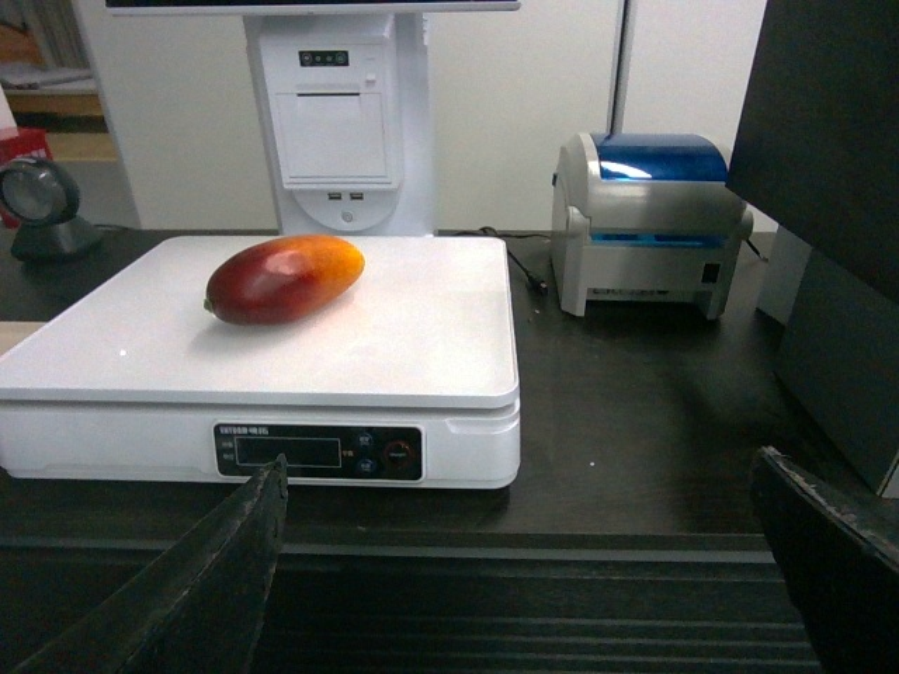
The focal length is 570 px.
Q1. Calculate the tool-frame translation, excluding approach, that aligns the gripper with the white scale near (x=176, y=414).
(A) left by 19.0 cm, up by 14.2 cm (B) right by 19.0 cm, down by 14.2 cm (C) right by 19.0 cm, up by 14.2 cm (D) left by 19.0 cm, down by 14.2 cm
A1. D

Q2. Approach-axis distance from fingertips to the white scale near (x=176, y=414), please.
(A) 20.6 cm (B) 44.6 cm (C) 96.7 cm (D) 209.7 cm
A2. A

